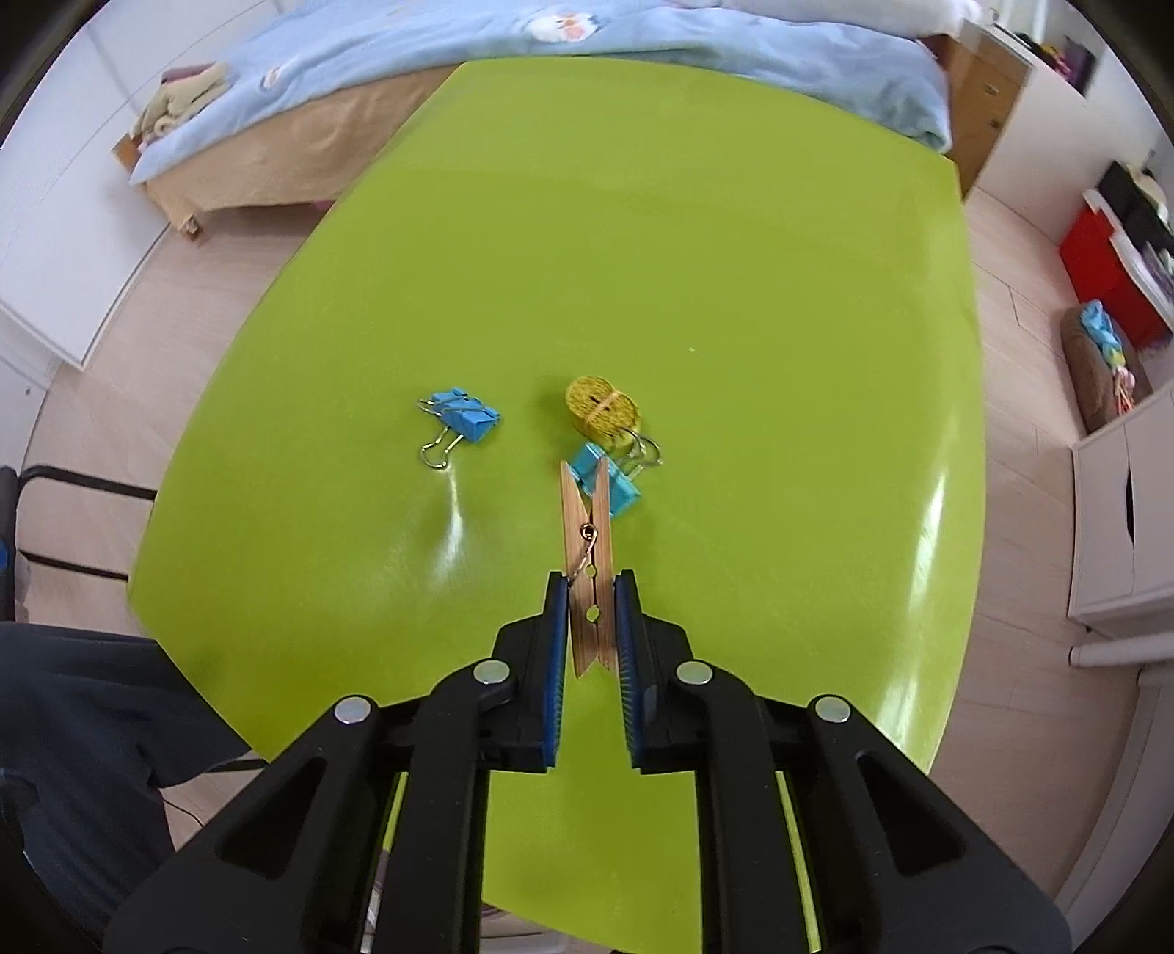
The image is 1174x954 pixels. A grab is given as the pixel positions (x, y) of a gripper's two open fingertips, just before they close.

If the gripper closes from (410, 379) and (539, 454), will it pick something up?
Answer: Yes

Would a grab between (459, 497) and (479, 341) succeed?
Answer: No

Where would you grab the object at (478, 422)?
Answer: [[434, 391], [503, 444]]

